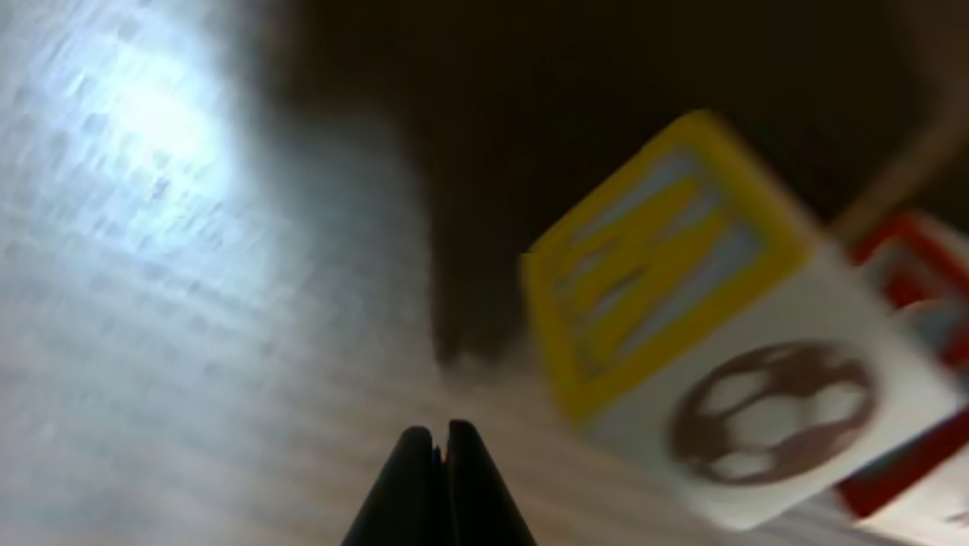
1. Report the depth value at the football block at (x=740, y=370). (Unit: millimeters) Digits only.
69
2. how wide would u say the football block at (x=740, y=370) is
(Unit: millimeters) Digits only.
41
